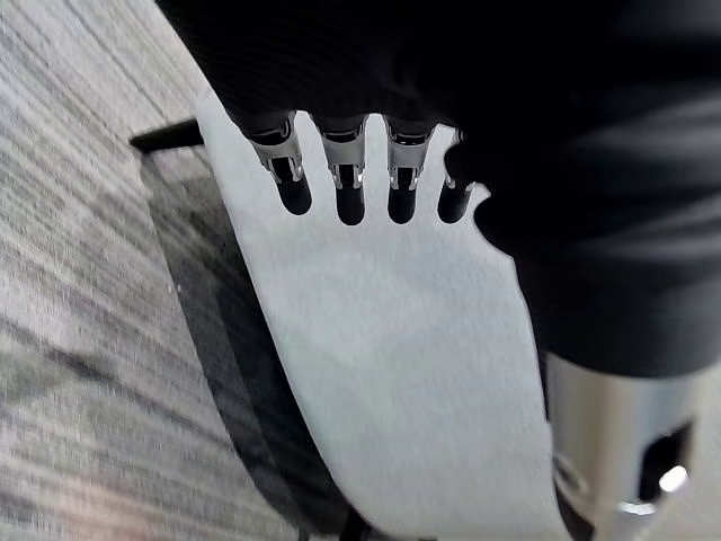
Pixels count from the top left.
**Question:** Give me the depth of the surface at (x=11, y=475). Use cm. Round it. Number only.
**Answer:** 29

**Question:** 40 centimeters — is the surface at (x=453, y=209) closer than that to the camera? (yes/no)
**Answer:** yes

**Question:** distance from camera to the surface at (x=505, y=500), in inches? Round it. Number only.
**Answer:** 13

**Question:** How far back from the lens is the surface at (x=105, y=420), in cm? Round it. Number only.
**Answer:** 37

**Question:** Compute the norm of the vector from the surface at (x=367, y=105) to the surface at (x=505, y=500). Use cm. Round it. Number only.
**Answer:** 38

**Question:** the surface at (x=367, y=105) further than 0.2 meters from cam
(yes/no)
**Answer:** no

